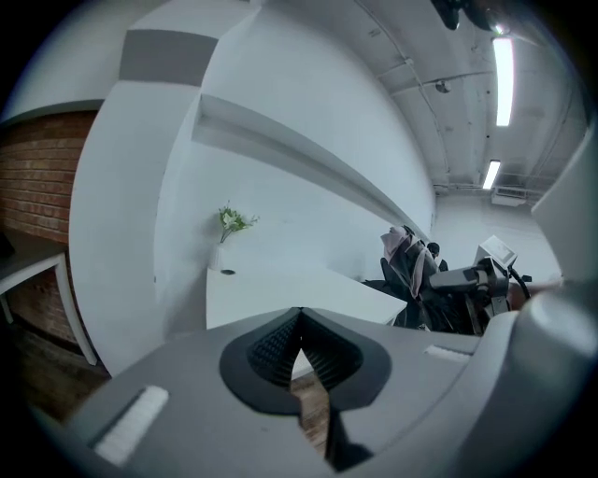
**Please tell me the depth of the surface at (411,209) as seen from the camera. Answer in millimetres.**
Close to 1643 millimetres.

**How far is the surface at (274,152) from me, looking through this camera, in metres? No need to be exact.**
0.70 metres, roughly.

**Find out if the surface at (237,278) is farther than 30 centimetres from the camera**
Yes

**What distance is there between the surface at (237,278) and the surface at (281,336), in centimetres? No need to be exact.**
About 55 centimetres apart.

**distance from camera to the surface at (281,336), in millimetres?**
It's 79 millimetres away.

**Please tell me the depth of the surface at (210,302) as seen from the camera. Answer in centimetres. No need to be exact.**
Roughly 34 centimetres from the viewpoint.

